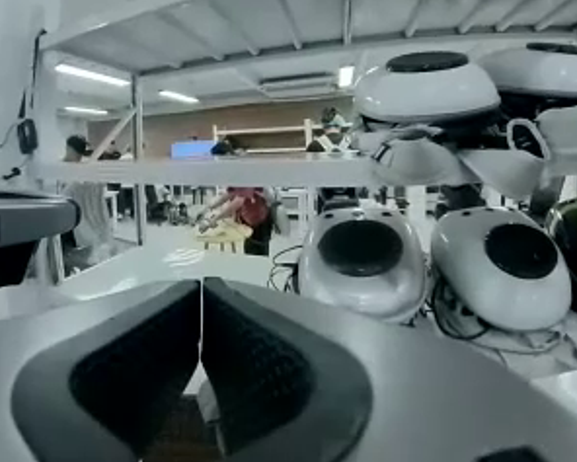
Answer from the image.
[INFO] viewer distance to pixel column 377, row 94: 22.9 inches
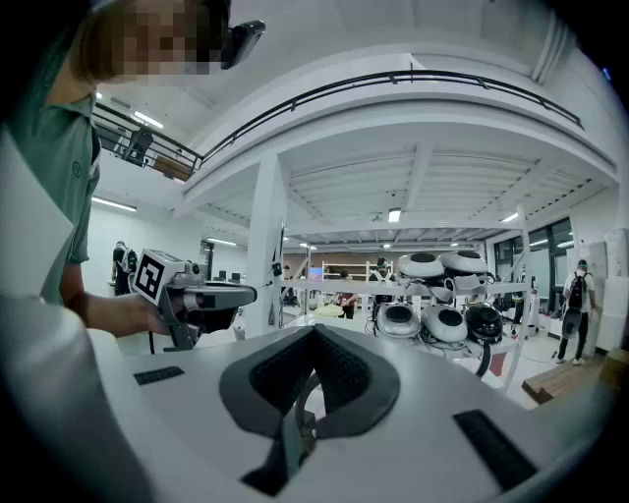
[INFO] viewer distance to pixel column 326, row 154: 50.2 inches
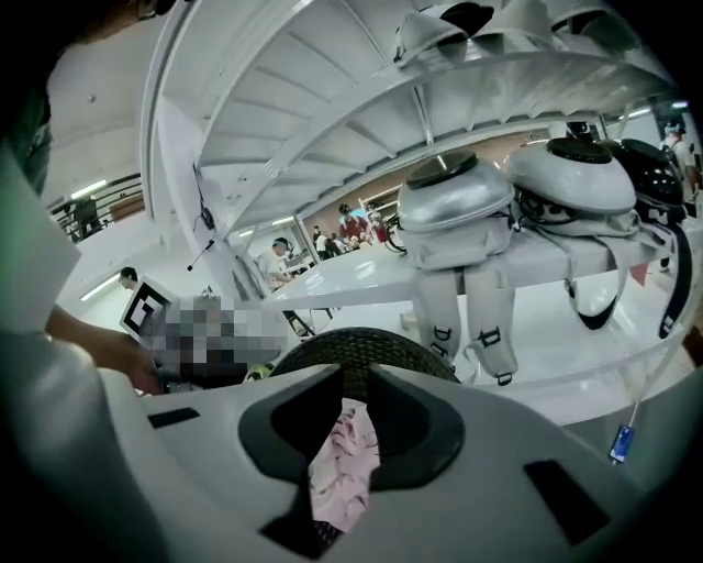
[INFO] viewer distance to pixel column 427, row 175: 12.2 inches
